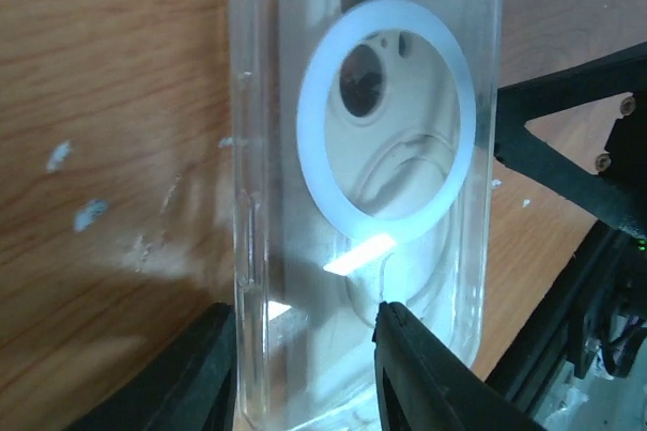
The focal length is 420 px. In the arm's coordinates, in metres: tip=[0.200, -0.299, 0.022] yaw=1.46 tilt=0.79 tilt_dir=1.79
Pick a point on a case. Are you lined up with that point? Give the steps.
Case: pixel (365, 19)
Where the gripper would land if lowered vertically: (281, 314)
Error right in the picture ≈ 0.023 m
Error up in the picture ≈ 0.069 m
Picture right, in the arm's axes = (cos(yaw), sin(yaw)) = (cos(1.46), sin(1.46)) = (0.111, 0.994)
Picture up, in the arm's axes = (-sin(yaw), cos(yaw)) = (-0.994, 0.111)
Move = error right × picture right + error up × picture up = 0.023 × (0.111, 0.994) + 0.069 × (-0.994, 0.111) = (-0.066, 0.031) m
New position = tip + move = (0.200, -0.299) + (-0.066, 0.031) = (0.134, -0.268) m
Length of the move = √((-0.066)² + 0.031²) = 0.073 m
Lined up (within 0.02 m)? 0.073 ≥ 0.02, so no
